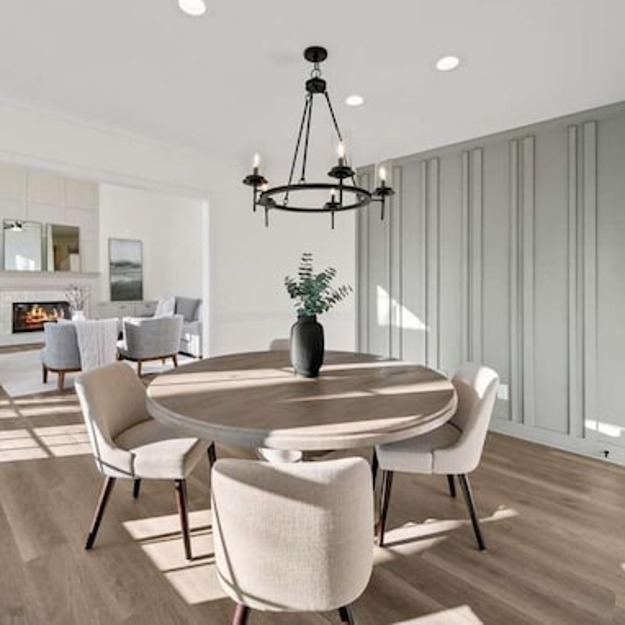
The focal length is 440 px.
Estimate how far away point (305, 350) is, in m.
2.174
